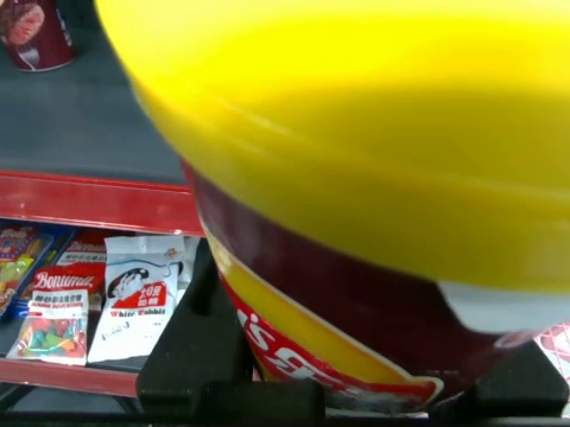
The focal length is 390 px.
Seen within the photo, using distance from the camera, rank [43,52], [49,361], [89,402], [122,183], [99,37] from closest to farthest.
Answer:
[122,183] → [43,52] → [99,37] → [49,361] → [89,402]

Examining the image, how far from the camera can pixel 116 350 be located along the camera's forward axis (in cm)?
62.8

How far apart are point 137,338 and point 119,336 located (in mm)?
29

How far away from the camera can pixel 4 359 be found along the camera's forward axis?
63.6cm

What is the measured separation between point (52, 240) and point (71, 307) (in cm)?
17.8

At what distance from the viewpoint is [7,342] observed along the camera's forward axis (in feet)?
2.130

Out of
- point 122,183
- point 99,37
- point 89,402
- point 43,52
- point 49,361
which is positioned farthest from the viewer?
point 89,402

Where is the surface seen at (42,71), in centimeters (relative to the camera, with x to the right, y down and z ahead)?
(-26.9, -15.7, 43.8)

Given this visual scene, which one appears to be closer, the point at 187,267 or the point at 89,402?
the point at 187,267

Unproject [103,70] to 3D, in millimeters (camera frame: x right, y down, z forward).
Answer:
(-202, -160, 441)

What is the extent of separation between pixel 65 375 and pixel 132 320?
135 millimetres

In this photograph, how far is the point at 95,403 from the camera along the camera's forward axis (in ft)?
3.139

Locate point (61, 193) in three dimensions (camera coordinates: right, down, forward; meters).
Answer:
(-0.177, -0.016, 0.313)

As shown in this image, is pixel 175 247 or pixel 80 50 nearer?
pixel 80 50

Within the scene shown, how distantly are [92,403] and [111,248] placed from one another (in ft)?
1.621

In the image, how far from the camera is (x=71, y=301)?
657 millimetres

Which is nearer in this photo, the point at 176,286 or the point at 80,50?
the point at 80,50

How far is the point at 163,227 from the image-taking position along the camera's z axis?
12.16 inches

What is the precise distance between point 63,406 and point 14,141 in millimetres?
870

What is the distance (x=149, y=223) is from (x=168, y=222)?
0.051 ft

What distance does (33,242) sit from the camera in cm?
75.3

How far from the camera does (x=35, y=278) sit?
695mm

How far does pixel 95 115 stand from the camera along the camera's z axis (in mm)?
371
